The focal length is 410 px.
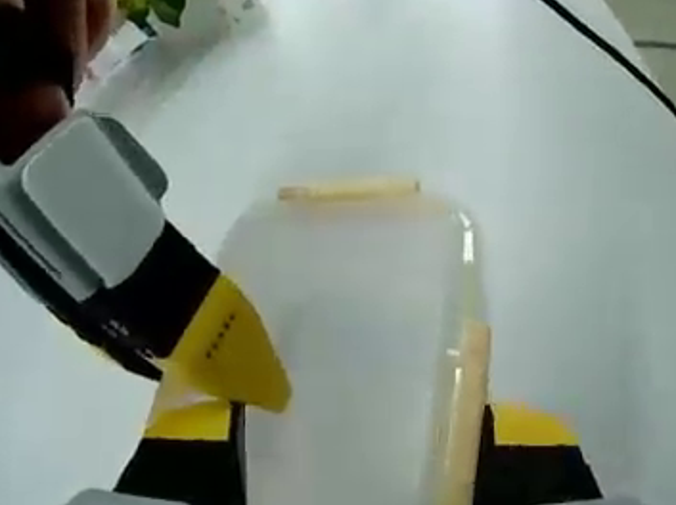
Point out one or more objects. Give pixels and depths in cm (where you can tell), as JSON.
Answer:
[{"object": "yellow latch", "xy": [351, 192], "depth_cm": 26.7}, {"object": "clear plastic container", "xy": [351, 381]}, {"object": "white table", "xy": [523, 169], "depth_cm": 23.1}, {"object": "black cable", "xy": [586, 31]}]

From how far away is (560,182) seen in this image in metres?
0.22

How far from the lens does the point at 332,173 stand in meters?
0.28

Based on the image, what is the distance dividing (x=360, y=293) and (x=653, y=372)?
16.2 centimetres

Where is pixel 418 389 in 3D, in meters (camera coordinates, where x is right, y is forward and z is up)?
(0.038, 0.184, -0.066)

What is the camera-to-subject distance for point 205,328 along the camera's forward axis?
89 mm

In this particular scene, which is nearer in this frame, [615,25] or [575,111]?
[575,111]

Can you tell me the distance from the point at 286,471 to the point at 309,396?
0.04m

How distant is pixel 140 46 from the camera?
709 mm

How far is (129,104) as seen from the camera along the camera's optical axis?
0.52 metres

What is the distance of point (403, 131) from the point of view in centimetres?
28.4

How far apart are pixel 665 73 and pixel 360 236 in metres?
1.88

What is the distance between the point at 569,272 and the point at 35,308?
463 millimetres

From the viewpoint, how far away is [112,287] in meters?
0.07

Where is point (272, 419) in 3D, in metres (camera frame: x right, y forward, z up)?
(-0.035, 0.200, -0.088)

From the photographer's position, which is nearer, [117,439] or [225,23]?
[117,439]

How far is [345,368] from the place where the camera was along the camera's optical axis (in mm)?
203

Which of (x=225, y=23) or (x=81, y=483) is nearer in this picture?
(x=81, y=483)
